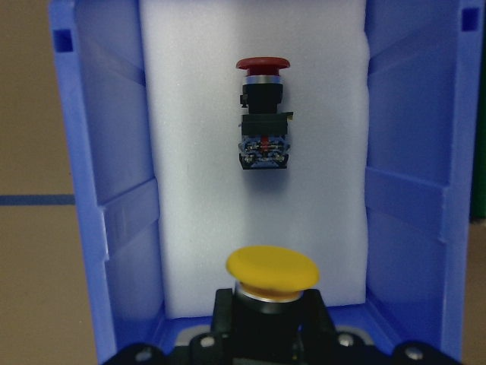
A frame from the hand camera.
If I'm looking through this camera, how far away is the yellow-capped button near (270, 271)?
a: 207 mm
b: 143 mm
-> b
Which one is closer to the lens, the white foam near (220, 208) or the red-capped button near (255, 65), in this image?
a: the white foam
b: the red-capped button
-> b
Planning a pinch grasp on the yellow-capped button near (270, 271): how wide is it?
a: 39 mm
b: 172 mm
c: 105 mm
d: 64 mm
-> a
